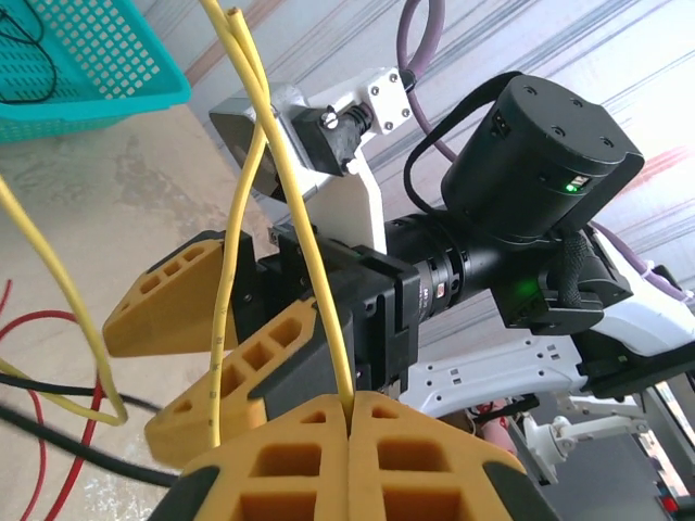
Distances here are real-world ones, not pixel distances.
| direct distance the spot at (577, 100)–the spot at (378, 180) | 538 mm. |
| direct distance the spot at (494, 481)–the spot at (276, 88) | 135 mm. |
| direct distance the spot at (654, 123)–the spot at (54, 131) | 757 mm. |
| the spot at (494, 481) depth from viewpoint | 57 mm. |
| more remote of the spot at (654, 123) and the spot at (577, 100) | The spot at (654, 123). |
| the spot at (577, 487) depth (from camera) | 2551 mm. |
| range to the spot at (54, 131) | 415 mm. |
